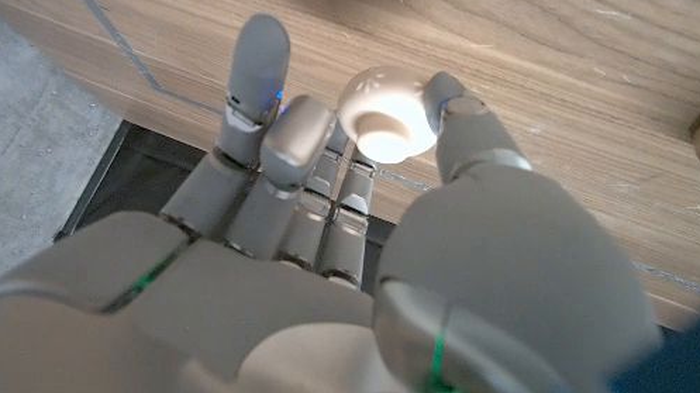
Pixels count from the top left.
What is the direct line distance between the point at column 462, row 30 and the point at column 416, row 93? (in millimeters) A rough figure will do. 103 millimeters
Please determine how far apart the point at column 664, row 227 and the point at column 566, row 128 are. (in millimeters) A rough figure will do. 190 millimeters
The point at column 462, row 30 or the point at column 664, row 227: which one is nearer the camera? the point at column 462, row 30
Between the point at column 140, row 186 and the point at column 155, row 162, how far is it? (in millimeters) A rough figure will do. 58 millimeters
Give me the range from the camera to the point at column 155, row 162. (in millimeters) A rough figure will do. 664 millimeters
